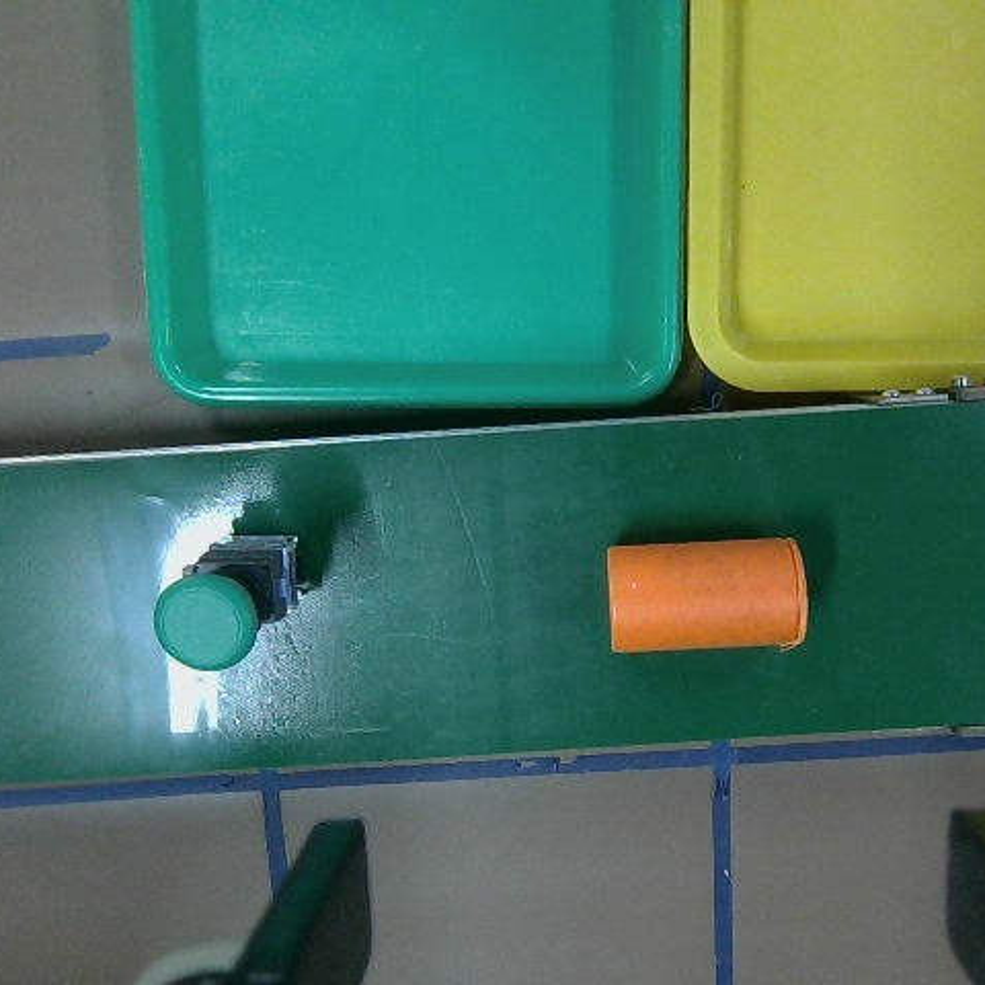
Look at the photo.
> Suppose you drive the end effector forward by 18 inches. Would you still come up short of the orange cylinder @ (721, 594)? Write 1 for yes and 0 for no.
0
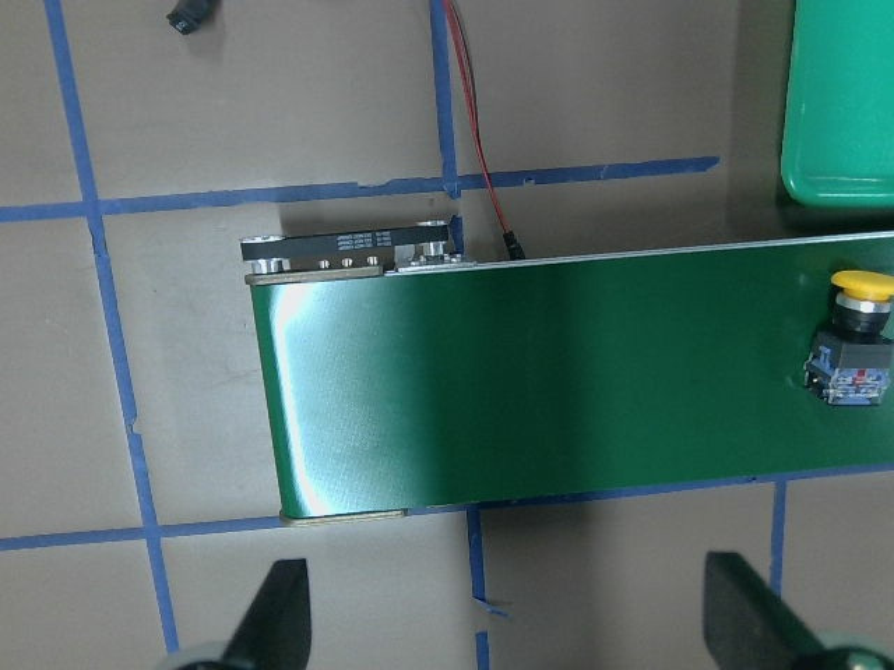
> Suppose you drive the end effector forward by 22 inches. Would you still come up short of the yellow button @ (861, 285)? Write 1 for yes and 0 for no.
0
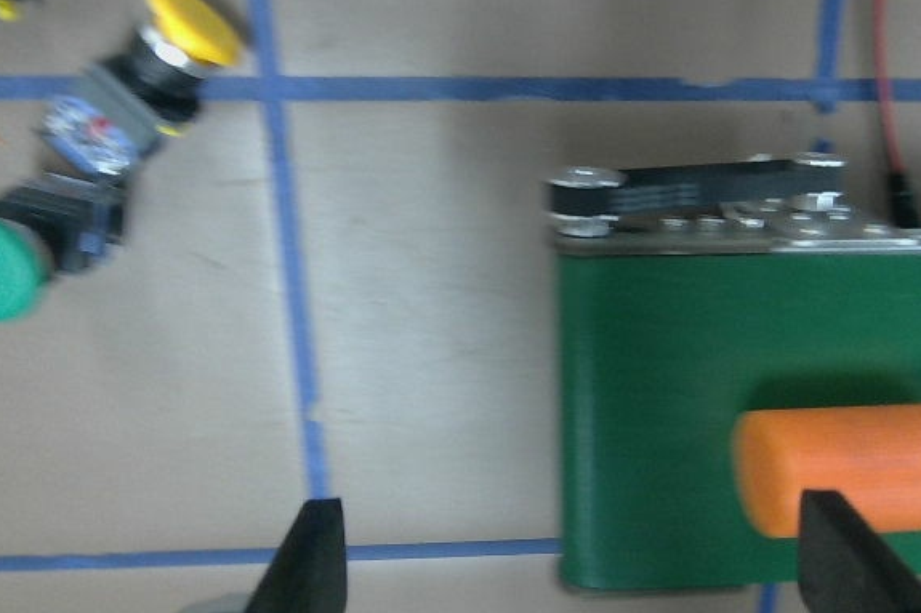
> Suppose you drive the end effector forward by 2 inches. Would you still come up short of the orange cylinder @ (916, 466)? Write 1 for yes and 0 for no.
1
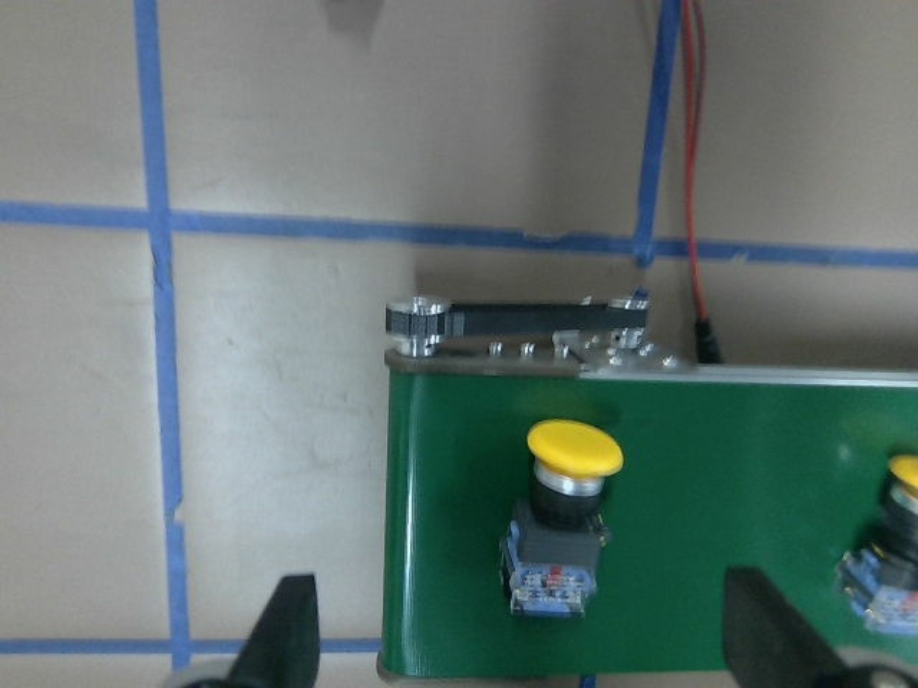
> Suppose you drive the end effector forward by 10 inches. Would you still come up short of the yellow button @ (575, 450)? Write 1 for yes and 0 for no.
0
